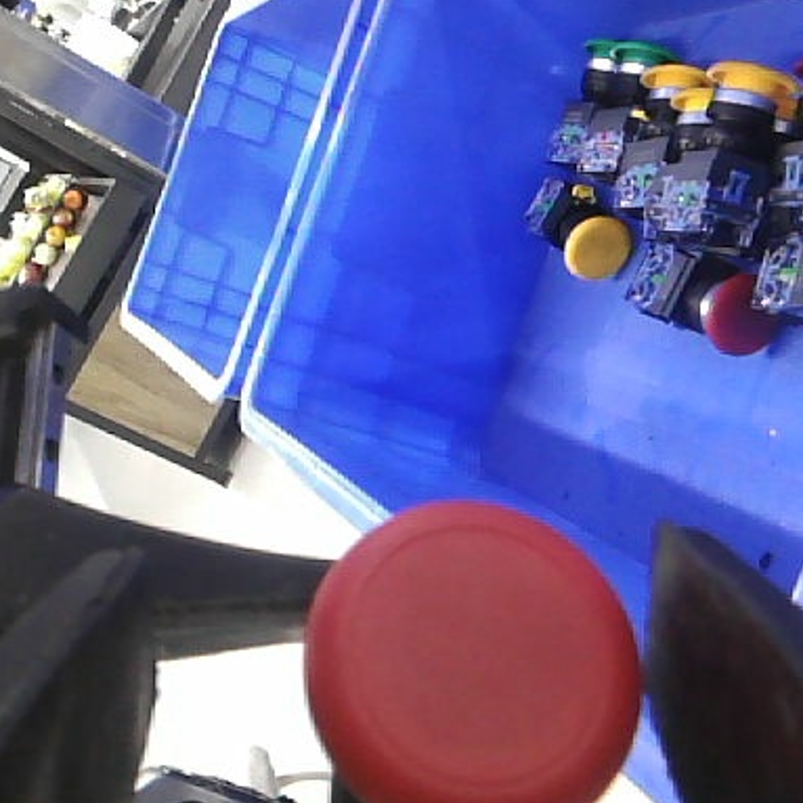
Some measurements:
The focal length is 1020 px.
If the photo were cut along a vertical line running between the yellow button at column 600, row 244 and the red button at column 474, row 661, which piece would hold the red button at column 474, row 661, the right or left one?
left
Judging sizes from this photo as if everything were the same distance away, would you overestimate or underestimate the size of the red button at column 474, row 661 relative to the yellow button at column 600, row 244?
overestimate
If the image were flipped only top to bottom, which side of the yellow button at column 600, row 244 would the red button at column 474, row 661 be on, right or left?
left
